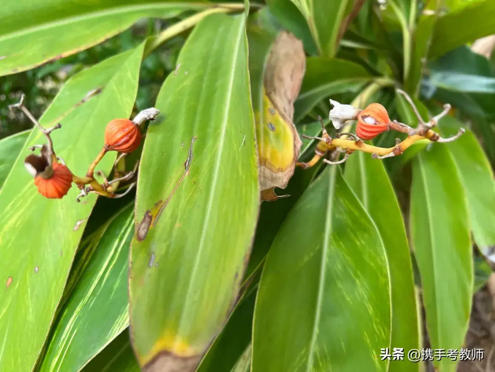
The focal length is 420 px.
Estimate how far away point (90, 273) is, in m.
0.299
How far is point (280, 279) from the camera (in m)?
0.289
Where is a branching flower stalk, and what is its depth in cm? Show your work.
Position in the image: (372, 129)
Opposite edges: (303, 137), (462, 128)
Size in pixels = sqrt((462 - 303)^2 + (137 - 128)^2) = 159 px
Actual size ≈ 8.3 cm
Depth = focal length * actual size / size in pixels = 420 * 8.3 / 159 = 21.9 cm
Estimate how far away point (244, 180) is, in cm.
23.5
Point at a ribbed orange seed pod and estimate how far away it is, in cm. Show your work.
Position in the image: (372, 121)
Opposite edges: (360, 138), (383, 107)
Size in pixels = sqrt((383 - 360)^2 + (138 - 107)^2) = 39 px
Actual size ≈ 2.0 cm
Depth = focal length * actual size / size in pixels = 420 * 2.0 / 39 = 21.5 cm
